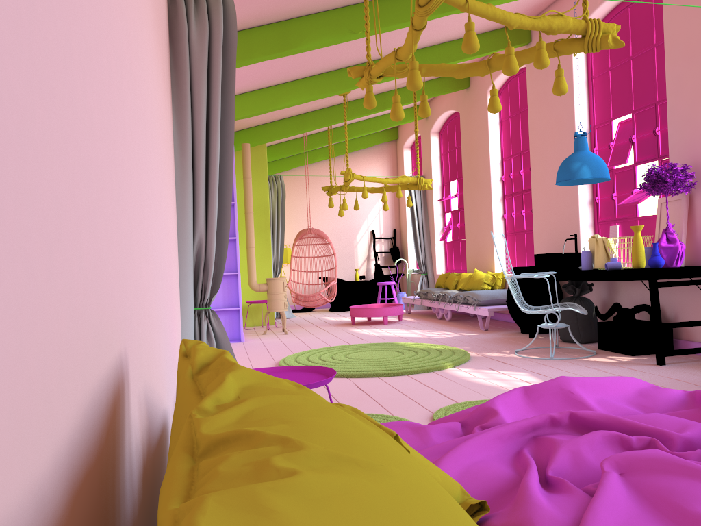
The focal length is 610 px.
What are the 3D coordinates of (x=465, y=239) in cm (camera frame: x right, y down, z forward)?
(201, -53, 1059)

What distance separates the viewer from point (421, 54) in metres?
7.82

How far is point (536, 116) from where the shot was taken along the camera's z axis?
8126mm

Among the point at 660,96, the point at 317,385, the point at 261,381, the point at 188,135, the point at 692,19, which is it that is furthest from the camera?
the point at 660,96

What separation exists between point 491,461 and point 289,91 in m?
6.43

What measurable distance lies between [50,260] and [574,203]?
24.1ft

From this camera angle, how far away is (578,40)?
13.0 feet

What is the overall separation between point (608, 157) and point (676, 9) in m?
1.79

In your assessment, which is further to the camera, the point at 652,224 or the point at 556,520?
the point at 652,224

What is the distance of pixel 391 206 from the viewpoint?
14227mm

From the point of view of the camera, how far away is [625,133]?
22.2 ft

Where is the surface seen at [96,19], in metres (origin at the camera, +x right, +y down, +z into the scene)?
(-0.49, -0.49, 1.18)

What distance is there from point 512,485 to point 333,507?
3.88 feet

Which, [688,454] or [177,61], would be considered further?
[177,61]

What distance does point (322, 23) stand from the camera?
548cm

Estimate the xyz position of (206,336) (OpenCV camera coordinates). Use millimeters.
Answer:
(-838, 387, 3531)

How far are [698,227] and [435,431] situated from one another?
459cm

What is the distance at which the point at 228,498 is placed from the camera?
54 centimetres

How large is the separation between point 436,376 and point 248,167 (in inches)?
196

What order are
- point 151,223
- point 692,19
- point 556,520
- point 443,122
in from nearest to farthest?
point 556,520 < point 151,223 < point 692,19 < point 443,122

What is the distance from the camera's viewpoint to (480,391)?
444 cm

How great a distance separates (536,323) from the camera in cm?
746

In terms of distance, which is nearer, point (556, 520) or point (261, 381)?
point (261, 381)
